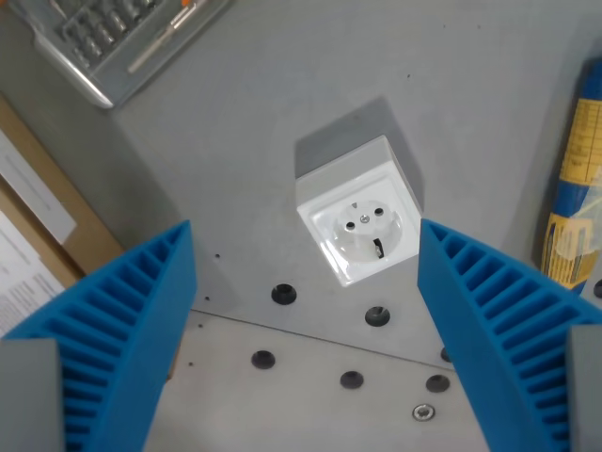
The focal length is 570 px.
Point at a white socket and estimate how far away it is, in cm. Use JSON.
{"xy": [356, 202], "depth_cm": 32.8}
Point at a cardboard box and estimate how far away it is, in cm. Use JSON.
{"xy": [28, 169], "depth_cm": 33.5}
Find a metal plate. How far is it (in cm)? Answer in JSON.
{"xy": [220, 405], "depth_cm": 45.4}
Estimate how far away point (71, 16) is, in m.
0.309
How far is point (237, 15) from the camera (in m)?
0.322
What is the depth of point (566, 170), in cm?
34.5
